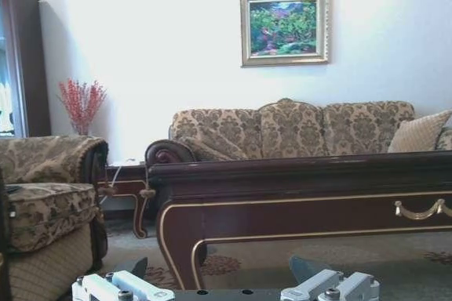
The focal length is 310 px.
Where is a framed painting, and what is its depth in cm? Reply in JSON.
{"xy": [283, 31], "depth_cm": 275.0}
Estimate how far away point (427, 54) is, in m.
2.77
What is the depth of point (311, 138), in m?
2.53
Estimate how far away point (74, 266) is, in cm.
123.8
